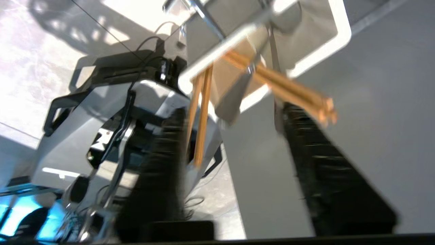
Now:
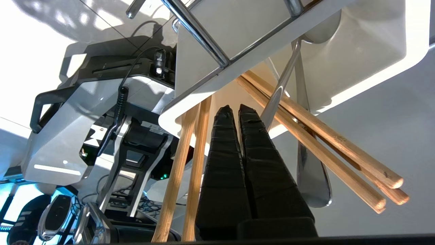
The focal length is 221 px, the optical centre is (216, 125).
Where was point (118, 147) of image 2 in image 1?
[122, 150]
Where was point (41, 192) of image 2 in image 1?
[39, 205]
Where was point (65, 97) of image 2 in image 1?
[78, 101]
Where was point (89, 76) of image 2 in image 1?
[101, 82]
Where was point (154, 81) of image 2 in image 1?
[158, 86]
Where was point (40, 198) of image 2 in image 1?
[38, 212]
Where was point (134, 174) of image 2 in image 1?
[136, 176]
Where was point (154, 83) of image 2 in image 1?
[159, 87]
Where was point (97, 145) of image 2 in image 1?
[102, 148]
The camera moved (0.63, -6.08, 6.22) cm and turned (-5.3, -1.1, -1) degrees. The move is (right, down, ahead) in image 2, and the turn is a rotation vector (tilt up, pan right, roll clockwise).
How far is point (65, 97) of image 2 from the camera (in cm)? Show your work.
Match in image 1: (78, 101)
Lens distortion: small
Without the rotation = (78, 101) rotated by (5.3, 1.1, 1) degrees = (82, 78)
Disparity in y = 78 - 97 = -19 px
Pixels from centre = 78 - 125 = -47 px
Depth = (focal length · move down - pixels from centre · move ahead) / disparity = (221 · (-6.08) - (-47) · 6.22) / (-19) = (-1343.68 - (-292.34)) / (-19) = -1051.34 / (-19) = 55.3 cm
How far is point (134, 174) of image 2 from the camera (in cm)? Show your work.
Match in image 1: (136, 176)
Lens distortion: small
Without the rotation = (136, 176) rotated by (5.3, 1.1, 1) degrees = (141, 153)
Disparity in y = 153 - 174 = -21 px
Pixels from centre = 153 - 125 = 28 px
Depth = (focal length · move down - pixels from centre · move ahead) / disparity = (221 · (-6.08) - 28 · 6.22) / (-21) = (-1343.68 - 174.16) / (-21) = -1517.84 / (-21) = 72.3 cm
